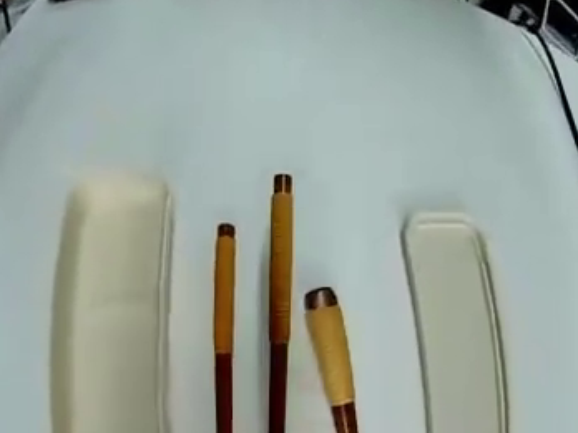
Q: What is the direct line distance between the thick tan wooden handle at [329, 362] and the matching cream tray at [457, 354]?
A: 7.3 centimetres
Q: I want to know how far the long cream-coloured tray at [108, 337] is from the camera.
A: 14.1 centimetres
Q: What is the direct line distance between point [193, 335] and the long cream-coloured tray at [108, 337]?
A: 4.2 centimetres
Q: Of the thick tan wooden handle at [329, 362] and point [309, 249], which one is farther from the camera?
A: point [309, 249]
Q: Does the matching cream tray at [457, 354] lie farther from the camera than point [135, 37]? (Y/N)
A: N
